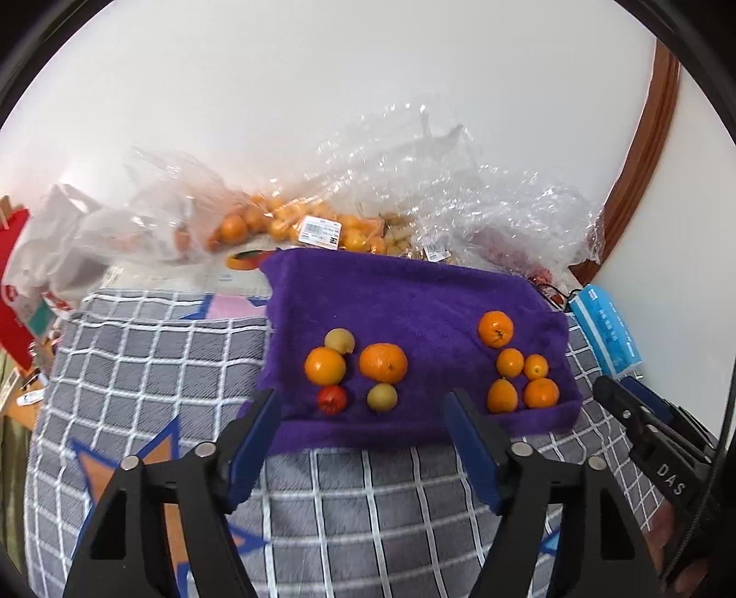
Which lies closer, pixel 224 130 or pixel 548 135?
pixel 224 130

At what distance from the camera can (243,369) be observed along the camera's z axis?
0.765 ft

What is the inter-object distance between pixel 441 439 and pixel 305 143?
0.408 metres

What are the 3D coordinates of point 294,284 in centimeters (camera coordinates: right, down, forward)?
(-6.9, -3.5, 27.6)

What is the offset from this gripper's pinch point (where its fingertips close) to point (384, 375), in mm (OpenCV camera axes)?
(17, 11, 100)

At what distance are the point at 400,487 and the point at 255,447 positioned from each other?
16.3 centimetres

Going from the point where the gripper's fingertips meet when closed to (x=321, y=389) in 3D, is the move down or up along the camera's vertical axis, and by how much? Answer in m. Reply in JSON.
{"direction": "down", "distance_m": 0.022}

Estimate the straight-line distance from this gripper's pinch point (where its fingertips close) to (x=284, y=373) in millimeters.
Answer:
104

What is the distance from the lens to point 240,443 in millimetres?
75

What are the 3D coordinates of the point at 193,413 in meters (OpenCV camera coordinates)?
(-0.144, 0.080, 0.200)

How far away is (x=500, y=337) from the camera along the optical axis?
0.286 metres

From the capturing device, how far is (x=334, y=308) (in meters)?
0.300

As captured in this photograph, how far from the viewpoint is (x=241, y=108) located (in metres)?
0.289

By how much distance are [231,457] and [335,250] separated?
0.904 ft

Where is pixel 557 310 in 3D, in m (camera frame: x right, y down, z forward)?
(0.315, -0.015, 0.382)

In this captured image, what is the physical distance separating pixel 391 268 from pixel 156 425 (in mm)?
300

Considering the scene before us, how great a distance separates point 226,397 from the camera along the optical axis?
215mm

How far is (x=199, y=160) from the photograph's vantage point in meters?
0.332

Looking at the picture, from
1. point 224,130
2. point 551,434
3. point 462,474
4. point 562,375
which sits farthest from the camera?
point 224,130

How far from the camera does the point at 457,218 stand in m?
0.345

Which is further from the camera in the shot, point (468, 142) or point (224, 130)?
point (468, 142)

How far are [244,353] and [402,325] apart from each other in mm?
166

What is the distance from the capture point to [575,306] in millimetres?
377

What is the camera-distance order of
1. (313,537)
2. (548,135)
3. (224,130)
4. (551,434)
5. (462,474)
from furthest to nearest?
(548,135)
(224,130)
(551,434)
(462,474)
(313,537)

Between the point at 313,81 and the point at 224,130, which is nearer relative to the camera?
the point at 313,81

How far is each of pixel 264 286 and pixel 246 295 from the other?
0.025 m

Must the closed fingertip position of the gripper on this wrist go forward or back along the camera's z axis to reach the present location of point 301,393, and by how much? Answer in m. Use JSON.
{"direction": "forward", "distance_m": 0.092}
